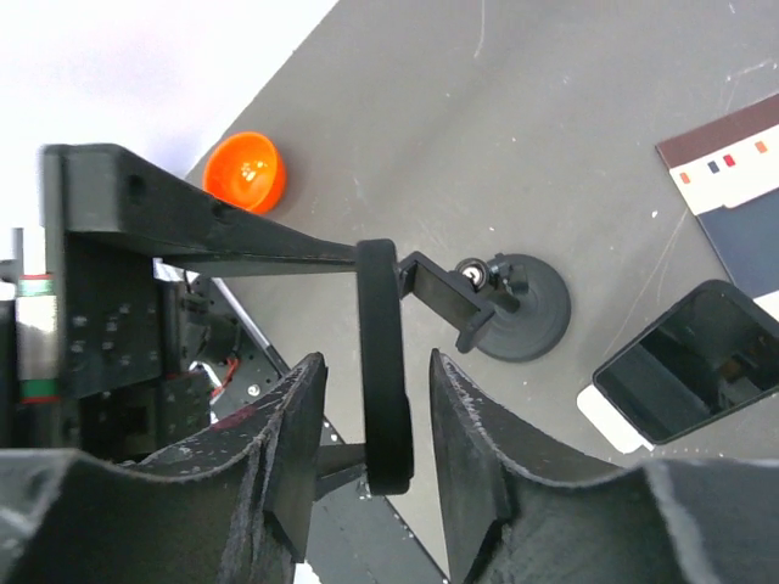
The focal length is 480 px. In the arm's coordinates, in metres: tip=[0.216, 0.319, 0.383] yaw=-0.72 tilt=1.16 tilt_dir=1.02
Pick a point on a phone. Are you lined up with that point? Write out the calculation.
Phone: pixel (384, 353)
Where the gripper would land, going straight down: (377, 360)
Gap right in the image ≈ 0.009 m
Gap up in the image ≈ -0.001 m
Image right, in the arm's axes = (cos(yaw), sin(yaw)) = (cos(-0.72), sin(-0.72)) = (0.752, -0.659)
Image up, in the arm's axes = (-sin(yaw), cos(yaw)) = (0.659, 0.752)
Move = gap right × image right + gap up × image up = 0.009 × (0.752, -0.659) + (-0.001) × (0.659, 0.752) = (0.006, -0.007) m
New position = tip + move = (0.216, 0.319) + (0.006, -0.007) = (0.222, 0.312) m
Length of the move = √(0.006² + (-0.007)²) = 0.009 m
Lined up (within 0.02 m)? 0.009 < 0.02, so yes
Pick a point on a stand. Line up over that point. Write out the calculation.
Stand: pixel (542, 319)
Where the gripper would land, going straight down: (377, 360)
Gap right in the image ≈ 0.040 m
Gap up in the image ≈ 0.079 m
Image right, in the arm's axes = (cos(yaw), sin(yaw)) = (cos(-0.72), sin(-0.72)) = (0.752, -0.659)
Image up, in the arm's axes = (-sin(yaw), cos(yaw)) = (0.659, 0.752)
Move = gap right × image right + gap up × image up = 0.040 × (0.752, -0.659) + 0.079 × (0.659, 0.752) = (0.082, 0.033) m
New position = tip + move = (0.216, 0.319) + (0.082, 0.033) = (0.298, 0.352) m
Length of the move = √(0.082² + 0.033²) = 0.088 m
Lined up before moving (within 0.02 m)? 0.088 ≥ 0.02, so no
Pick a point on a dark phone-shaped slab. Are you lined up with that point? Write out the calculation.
Dark phone-shaped slab: pixel (682, 366)
Where the gripper would land, going straight down: (377, 360)
Gap right in the image ≈ 0.134 m
Gap up in the image ≈ 0.017 m
Image right, in the arm's axes = (cos(yaw), sin(yaw)) = (cos(-0.72), sin(-0.72)) = (0.752, -0.659)
Image up, in the arm's axes = (-sin(yaw), cos(yaw)) = (0.659, 0.752)
Move = gap right × image right + gap up × image up = 0.134 × (0.752, -0.659) + 0.017 × (0.659, 0.752) = (0.112, -0.076) m
New position = tip + move = (0.216, 0.319) + (0.112, -0.076) = (0.328, 0.243) m
Length of the move = √(0.112² + (-0.076)²) = 0.135 m
Lined up (within 0.02 m)? 0.135 ≥ 0.02, so no
